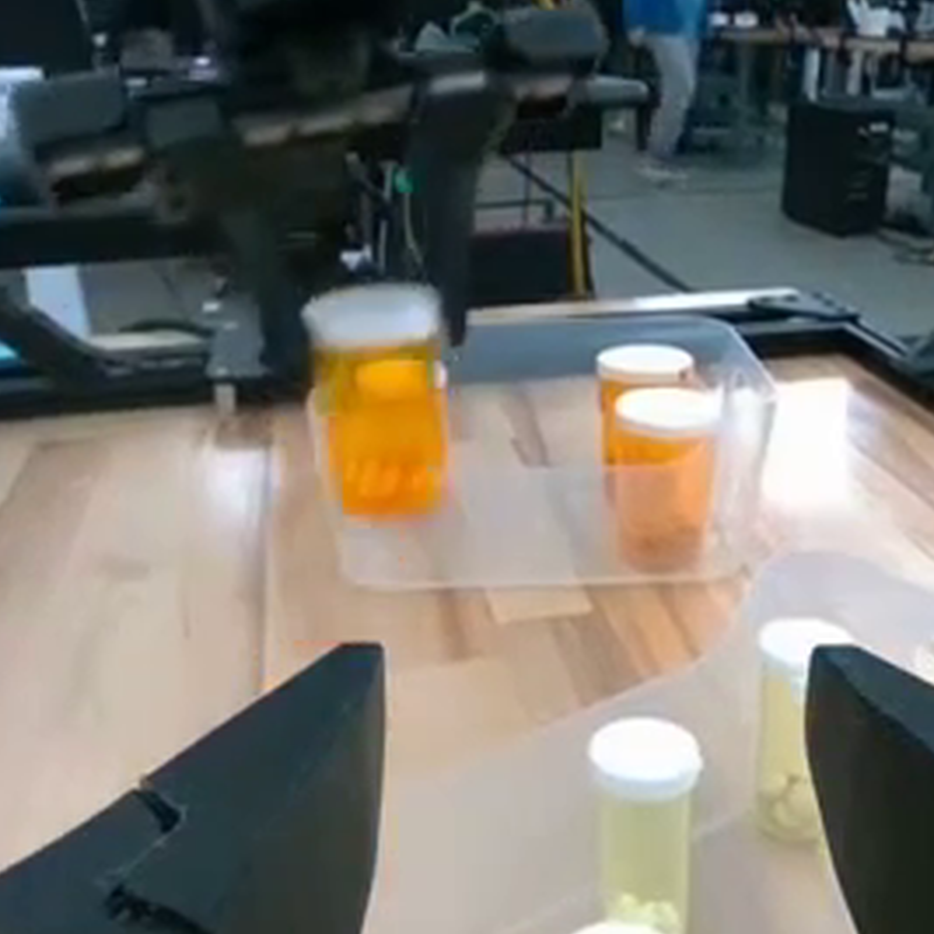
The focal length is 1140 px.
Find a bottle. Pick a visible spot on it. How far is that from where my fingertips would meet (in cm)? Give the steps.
Where the fingertips would meet: at (610, 687), depth ≈ 10.9 cm
Bottle: at (645, 764), depth ≈ 27.6 cm
Ahead = object depth − fingertip depth = 27.6 − 10.9 = 16.7 cm
Right of the fingertips ≈ 2.5 cm
Down from the fingertips ≈ 4.7 cm
Straight-line distance = √(ahead² + right² + down²) = √(16.7² + 2.5² + 4.7²) = 17.5 cm
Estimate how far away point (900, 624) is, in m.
0.34
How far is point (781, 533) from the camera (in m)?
0.55
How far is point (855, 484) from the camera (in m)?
0.60
